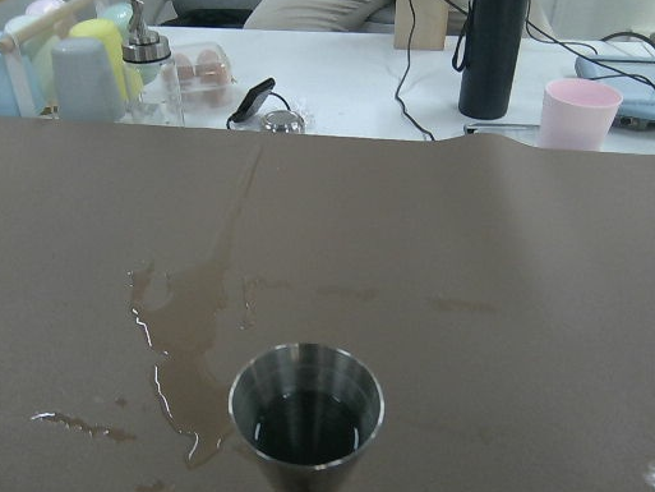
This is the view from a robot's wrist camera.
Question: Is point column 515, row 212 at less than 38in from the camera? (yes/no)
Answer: Yes

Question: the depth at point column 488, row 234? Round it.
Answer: About 18in

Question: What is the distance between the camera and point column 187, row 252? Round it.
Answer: About 17in

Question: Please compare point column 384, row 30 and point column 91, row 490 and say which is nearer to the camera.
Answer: Point column 91, row 490

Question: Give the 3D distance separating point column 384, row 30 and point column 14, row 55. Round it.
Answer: About 37in

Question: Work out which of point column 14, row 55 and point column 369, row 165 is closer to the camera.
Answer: Point column 369, row 165

